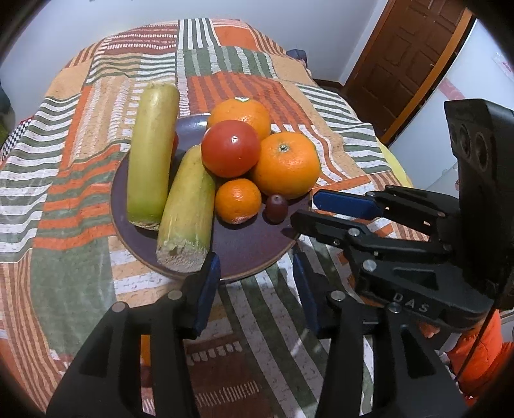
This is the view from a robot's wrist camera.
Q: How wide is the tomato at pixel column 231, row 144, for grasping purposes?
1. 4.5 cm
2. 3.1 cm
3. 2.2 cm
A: 1.
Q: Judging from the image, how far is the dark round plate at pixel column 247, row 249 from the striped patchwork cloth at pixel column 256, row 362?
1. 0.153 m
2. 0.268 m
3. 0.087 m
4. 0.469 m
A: 3.
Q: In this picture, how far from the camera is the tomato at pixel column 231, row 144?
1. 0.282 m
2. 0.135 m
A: 2.
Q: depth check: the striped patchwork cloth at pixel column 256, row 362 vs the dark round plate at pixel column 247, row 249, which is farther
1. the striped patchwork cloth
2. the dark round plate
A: 2.
